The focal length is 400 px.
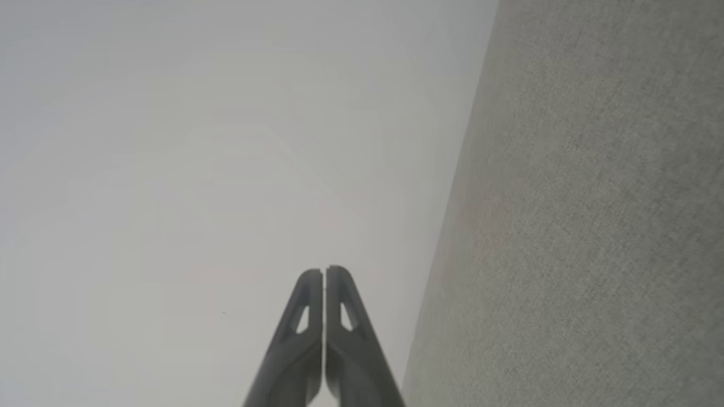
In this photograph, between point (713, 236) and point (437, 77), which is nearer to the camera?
point (713, 236)

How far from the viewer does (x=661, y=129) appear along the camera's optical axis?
6.74 inches

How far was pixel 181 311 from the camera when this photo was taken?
0.64 m

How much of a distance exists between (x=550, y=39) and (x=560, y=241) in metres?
0.12

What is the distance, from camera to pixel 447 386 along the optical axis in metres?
0.41

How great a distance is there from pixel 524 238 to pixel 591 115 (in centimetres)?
9.0

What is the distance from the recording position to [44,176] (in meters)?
0.51

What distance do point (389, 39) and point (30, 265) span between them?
630 mm

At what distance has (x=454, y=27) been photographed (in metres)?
0.52

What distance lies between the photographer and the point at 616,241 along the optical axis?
7.58 inches

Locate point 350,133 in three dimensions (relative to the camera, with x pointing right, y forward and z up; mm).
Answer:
(-16, 557, 98)

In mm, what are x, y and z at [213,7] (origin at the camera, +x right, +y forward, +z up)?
(-178, 461, 237)

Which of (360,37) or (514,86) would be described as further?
(360,37)

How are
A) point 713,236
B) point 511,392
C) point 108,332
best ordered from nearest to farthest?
point 713,236, point 511,392, point 108,332

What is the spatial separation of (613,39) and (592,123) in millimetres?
40

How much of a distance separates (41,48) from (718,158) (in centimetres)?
61.8

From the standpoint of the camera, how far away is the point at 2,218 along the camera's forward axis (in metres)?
0.52

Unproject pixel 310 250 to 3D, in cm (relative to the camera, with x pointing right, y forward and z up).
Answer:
(-8.1, 62.3, -7.4)

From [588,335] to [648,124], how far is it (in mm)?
104

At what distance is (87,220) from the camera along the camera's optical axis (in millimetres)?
543

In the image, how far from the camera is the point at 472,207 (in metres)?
0.37

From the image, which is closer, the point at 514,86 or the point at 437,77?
the point at 514,86

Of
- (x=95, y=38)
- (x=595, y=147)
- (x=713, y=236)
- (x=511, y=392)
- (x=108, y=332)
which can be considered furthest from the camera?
(x=108, y=332)
